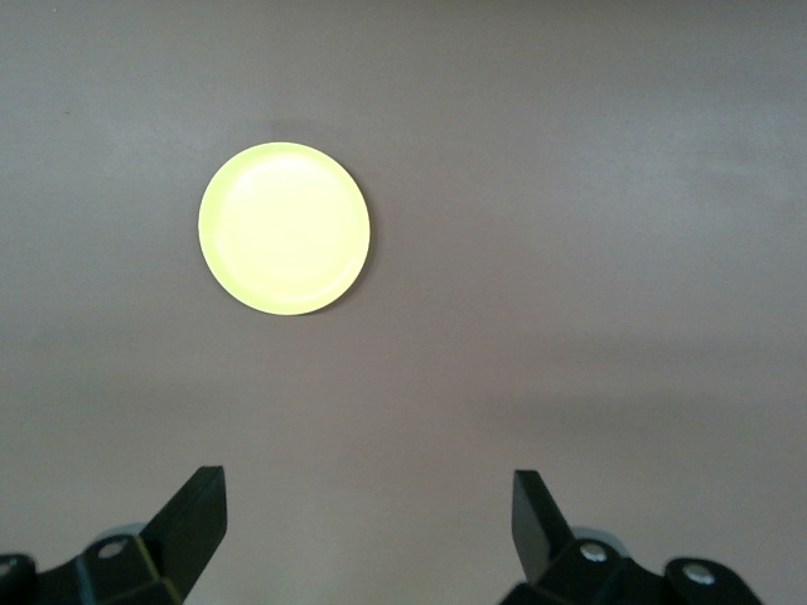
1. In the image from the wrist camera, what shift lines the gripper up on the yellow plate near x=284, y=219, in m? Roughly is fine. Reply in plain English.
Shift it 0.12m to the left and 0.11m up.
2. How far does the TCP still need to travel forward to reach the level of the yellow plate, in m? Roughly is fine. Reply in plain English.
0.39m in the pointing direction.
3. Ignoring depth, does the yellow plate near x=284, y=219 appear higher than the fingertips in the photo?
Yes.
